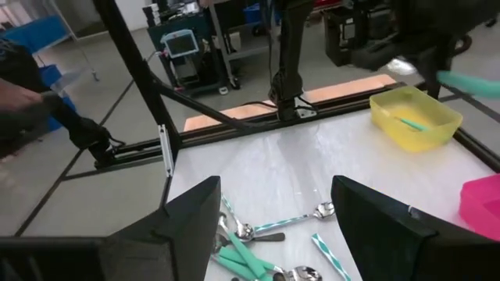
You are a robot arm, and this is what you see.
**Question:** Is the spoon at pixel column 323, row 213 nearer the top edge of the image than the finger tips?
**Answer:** no

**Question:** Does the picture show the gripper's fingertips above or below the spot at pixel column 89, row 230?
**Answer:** above

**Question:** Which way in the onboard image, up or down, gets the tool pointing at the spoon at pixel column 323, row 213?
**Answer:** down

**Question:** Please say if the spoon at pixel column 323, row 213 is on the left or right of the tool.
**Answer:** right

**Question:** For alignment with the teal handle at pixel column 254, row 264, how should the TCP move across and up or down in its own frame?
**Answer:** left by 5 mm, then down by 302 mm

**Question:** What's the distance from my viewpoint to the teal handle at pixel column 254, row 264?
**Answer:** 442 mm

